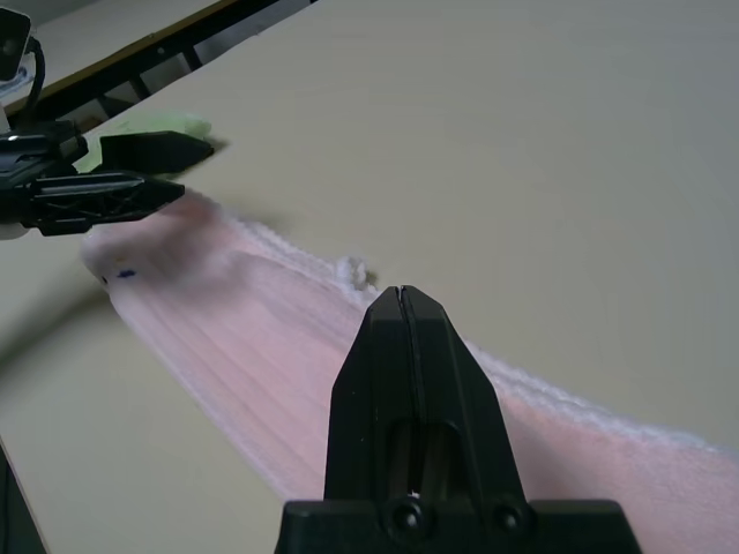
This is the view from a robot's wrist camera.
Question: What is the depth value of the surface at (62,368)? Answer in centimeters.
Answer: I'd say 33 cm.

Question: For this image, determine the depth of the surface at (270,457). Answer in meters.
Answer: 0.25 m.

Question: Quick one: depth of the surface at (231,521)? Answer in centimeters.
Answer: 24 cm or so.

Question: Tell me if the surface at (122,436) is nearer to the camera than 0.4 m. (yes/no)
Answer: Yes.

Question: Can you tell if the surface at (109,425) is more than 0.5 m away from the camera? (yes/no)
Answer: No.

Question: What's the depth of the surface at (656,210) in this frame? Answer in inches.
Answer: Somewhere near 12 in.

